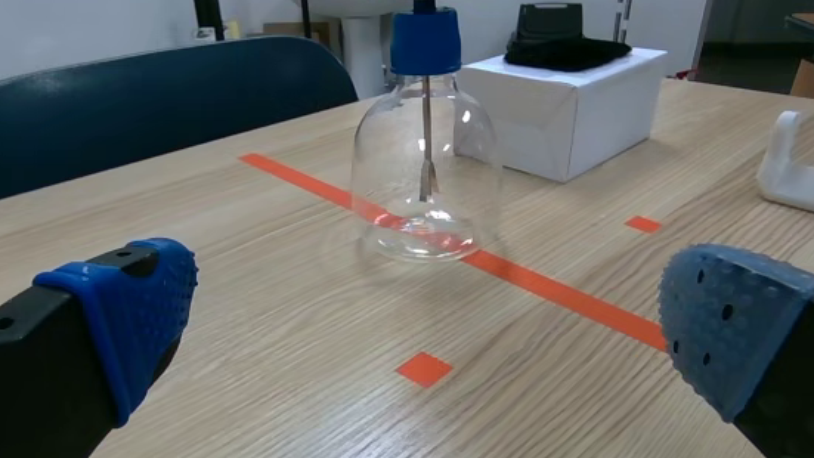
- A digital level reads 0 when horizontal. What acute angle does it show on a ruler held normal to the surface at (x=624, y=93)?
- approx. 1 degree
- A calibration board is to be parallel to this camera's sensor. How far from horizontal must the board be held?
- approx. 63 degrees
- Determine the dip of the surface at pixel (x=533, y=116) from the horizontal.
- approx. 87 degrees
